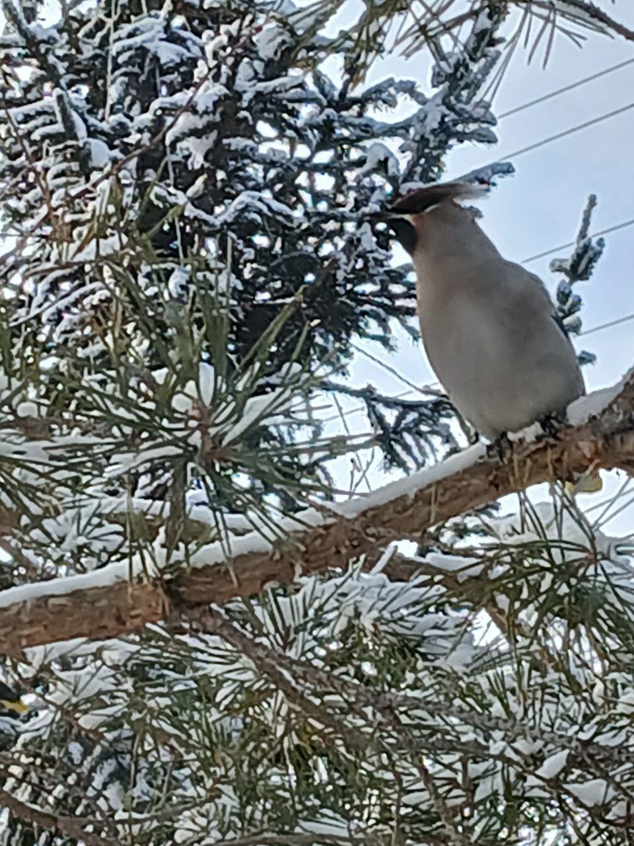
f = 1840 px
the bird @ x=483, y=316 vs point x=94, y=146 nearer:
the bird @ x=483, y=316
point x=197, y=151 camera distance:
1.37m
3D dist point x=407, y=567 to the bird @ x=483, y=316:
0.15m
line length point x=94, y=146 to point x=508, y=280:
0.46m
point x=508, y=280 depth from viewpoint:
0.95m
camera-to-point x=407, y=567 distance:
0.85m
